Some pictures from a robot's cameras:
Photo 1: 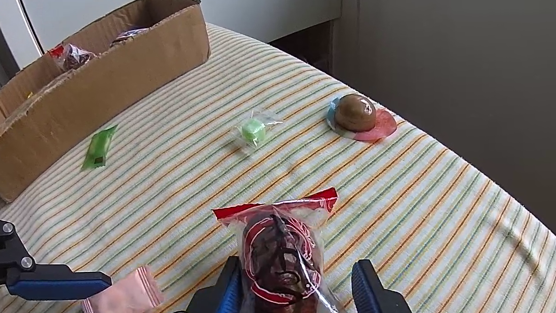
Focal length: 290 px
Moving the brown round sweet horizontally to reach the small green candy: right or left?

left

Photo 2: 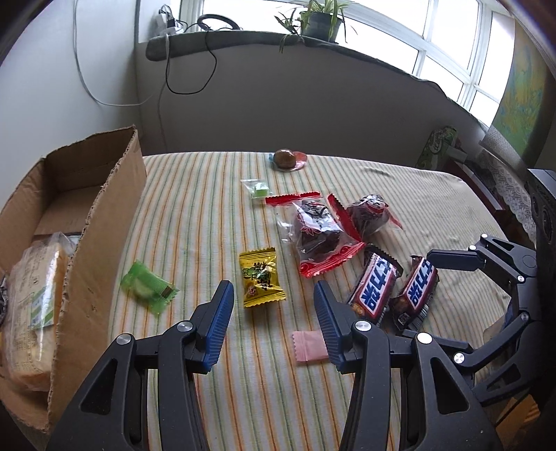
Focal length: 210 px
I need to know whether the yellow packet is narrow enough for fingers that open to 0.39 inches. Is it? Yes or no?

no

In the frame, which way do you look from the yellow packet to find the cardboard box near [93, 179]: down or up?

up

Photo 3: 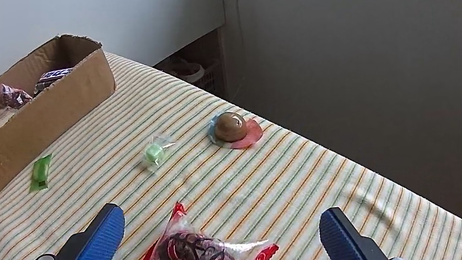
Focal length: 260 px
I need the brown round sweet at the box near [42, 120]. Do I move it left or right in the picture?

left

